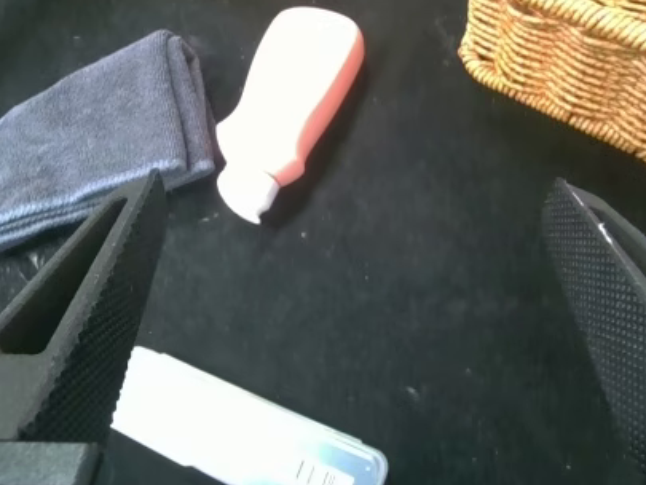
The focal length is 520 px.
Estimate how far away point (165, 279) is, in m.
0.26
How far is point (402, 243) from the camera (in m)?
0.24
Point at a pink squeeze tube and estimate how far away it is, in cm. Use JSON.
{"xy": [310, 53], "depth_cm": 26.3}
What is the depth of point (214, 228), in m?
0.27
